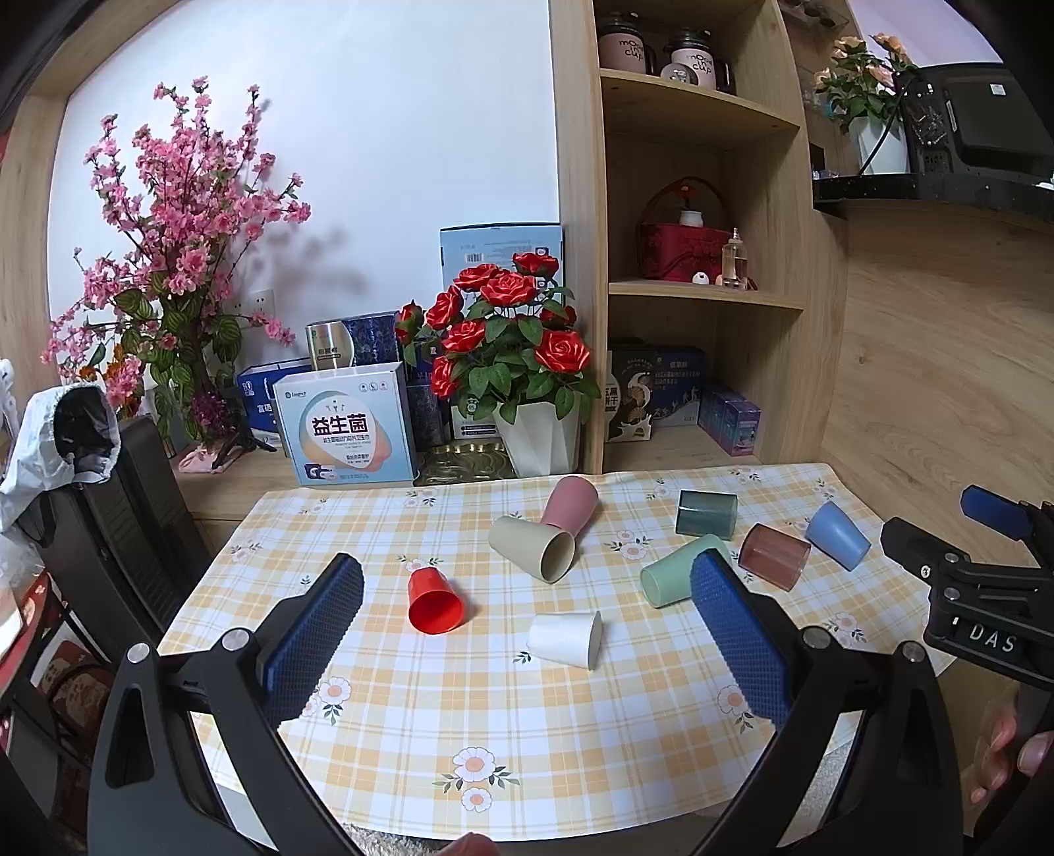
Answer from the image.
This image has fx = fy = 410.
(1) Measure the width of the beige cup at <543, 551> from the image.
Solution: 6.3 cm
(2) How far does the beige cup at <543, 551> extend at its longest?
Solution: 12.0 cm
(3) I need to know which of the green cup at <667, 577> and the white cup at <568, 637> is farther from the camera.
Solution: the green cup
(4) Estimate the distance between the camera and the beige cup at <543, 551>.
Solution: 47.4 cm
